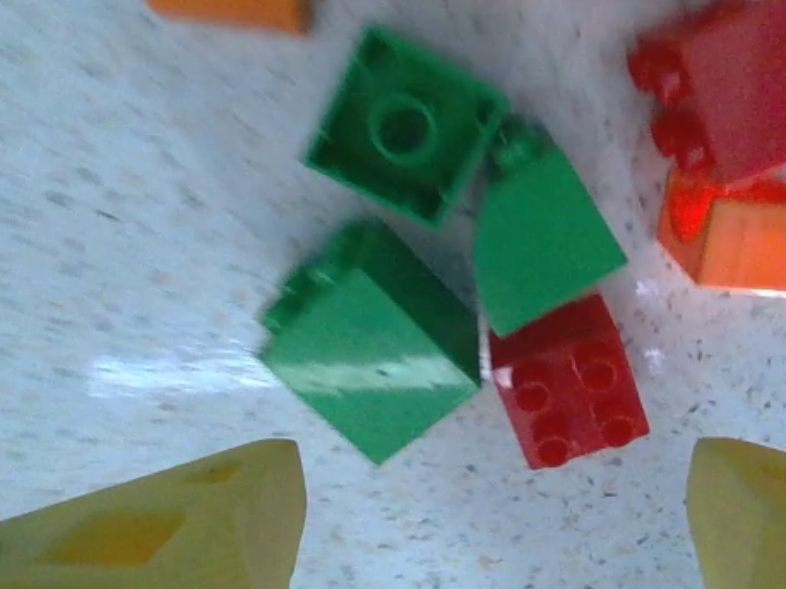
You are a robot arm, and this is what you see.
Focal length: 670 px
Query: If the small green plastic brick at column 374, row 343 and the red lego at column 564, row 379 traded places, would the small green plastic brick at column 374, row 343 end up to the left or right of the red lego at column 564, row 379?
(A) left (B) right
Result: B
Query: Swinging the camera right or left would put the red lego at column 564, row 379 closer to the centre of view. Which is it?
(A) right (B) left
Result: A
